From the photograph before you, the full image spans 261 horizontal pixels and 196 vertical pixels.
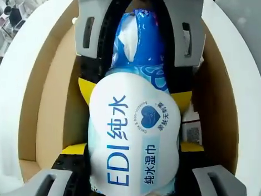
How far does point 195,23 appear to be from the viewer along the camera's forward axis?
0.194ft

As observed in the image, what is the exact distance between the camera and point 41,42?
28.6cm

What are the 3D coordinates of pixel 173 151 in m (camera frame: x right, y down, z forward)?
(0.032, 0.041, 0.079)

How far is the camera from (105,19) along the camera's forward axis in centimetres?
7.1

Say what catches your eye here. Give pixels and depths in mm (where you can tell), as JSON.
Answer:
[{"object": "QR label", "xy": [191, 132], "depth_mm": 126}, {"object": "open shoe box", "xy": [49, 102]}]

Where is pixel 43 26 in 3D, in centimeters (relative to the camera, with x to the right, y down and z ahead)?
(-37.8, -30.6, 33.2)

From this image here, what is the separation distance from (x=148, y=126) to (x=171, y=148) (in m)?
0.026

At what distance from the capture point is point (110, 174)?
0.253 feet

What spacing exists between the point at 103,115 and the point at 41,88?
0.638ft

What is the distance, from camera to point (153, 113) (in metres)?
0.086

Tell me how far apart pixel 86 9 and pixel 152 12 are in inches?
5.37

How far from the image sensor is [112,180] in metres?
0.075

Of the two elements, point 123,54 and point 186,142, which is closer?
point 186,142

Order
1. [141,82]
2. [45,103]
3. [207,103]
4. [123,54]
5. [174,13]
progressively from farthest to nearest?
[45,103], [123,54], [207,103], [141,82], [174,13]

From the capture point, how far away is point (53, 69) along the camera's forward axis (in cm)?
20.5

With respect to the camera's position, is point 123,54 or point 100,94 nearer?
point 100,94

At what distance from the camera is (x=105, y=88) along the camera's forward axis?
0.098 meters

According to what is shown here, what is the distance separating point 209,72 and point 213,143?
0.268ft
